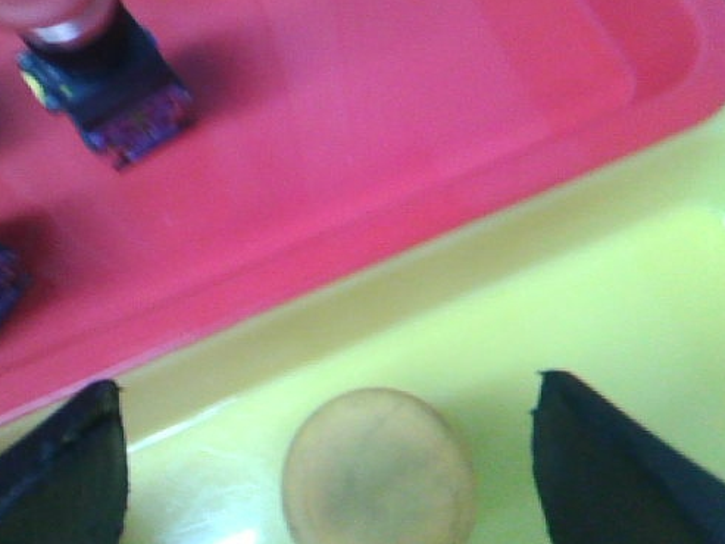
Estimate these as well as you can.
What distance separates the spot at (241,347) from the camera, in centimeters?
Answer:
20.8
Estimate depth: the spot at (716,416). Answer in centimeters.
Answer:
21.8
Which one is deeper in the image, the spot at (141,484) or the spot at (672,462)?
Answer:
spot at (141,484)
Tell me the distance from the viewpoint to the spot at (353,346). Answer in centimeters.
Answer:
22.6
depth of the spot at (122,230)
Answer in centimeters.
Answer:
23.9
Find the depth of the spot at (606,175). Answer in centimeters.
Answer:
21.4
